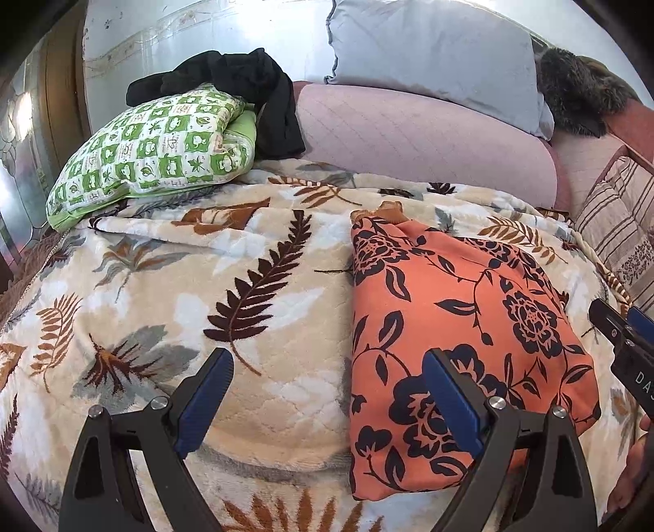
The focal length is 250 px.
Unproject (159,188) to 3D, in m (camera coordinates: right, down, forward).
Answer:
(-0.287, -0.161, 0.341)

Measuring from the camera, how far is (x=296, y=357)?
0.21m

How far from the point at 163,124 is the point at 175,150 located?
65 mm

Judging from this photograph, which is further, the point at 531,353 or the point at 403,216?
the point at 403,216

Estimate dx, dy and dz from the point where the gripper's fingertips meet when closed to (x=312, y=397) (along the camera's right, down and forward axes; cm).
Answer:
(-1.0, 5.5, 5.2)

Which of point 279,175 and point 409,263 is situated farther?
point 279,175

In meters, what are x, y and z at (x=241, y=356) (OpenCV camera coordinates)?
(-0.073, 0.065, 0.203)

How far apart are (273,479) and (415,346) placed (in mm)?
134

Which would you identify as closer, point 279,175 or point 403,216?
point 403,216

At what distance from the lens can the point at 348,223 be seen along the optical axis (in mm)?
328

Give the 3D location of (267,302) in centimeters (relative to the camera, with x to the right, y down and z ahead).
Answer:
(-5.9, 2.0, 24.7)

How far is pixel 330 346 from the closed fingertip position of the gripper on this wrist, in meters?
0.09

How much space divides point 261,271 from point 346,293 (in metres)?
0.10

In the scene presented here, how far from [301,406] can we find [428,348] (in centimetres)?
10.4

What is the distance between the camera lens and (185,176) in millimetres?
333

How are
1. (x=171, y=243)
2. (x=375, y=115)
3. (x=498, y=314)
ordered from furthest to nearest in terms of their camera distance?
(x=375, y=115)
(x=171, y=243)
(x=498, y=314)

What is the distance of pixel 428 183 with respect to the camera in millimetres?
432

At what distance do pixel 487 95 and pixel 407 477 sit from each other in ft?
2.35

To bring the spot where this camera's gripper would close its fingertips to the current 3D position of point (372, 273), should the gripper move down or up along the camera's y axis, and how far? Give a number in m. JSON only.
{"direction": "up", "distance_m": 0.042}

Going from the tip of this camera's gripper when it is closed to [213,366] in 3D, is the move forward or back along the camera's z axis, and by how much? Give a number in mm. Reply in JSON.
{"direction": "back", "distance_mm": 36}

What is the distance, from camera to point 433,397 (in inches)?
3.81

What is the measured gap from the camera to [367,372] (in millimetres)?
152

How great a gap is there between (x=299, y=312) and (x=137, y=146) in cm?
38.9

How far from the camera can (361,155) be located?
1.391ft

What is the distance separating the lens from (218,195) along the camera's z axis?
39.8 cm

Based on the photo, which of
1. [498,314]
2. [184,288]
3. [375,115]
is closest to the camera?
[498,314]

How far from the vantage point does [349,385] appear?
0.19 meters
